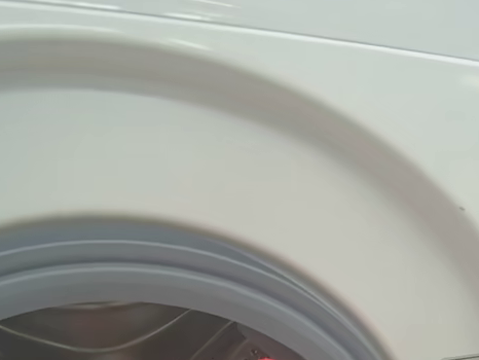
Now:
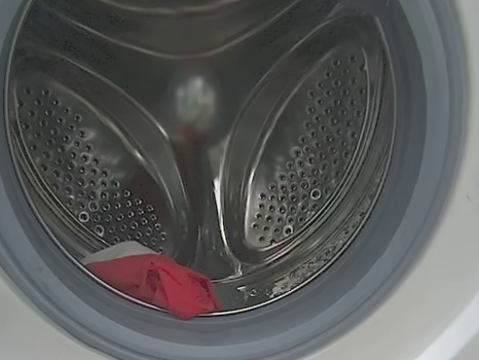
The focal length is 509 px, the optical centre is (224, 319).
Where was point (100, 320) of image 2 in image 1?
out of view
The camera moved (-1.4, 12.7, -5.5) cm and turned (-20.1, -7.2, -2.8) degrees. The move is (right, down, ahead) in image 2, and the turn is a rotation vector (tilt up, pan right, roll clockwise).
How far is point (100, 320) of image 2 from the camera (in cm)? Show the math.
In image 1: out of view, so can't triangulate
Depth ≈ 35.7 cm
